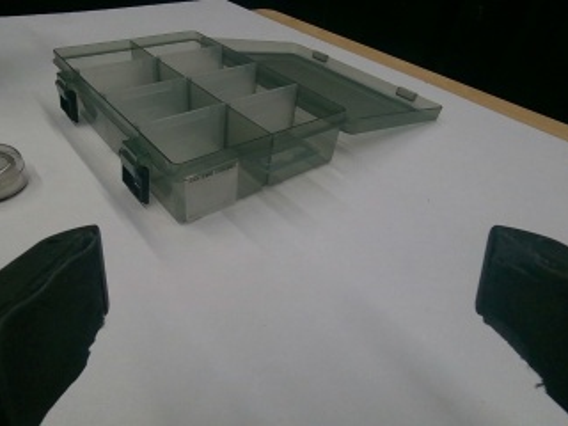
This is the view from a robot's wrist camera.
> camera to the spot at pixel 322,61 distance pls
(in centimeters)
Its depth is about 43.6 centimeters.
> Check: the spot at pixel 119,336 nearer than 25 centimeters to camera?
Yes
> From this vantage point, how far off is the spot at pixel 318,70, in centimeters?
About 41.7 centimeters from the camera.
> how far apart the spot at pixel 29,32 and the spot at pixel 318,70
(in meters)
Looks like 0.340 meters.
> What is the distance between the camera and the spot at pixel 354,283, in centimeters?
19.9 centimeters, roughly.
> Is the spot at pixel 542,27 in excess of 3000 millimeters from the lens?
No
